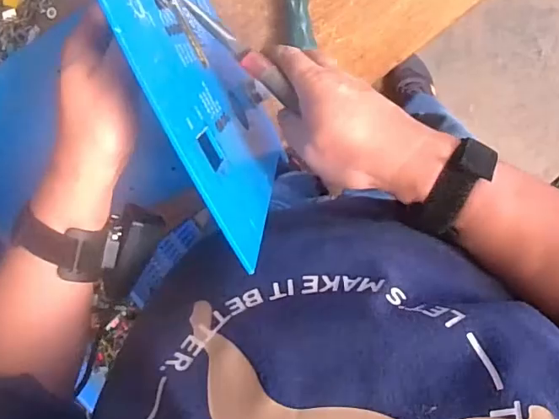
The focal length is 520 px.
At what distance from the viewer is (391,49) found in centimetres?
47.9

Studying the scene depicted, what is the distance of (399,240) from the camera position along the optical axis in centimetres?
31.6

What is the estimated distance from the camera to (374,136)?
1.004 ft

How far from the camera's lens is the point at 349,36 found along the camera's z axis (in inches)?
18.82

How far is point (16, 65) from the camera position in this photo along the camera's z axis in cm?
50.9

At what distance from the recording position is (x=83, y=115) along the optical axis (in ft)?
0.939

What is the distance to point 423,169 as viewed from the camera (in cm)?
29.7
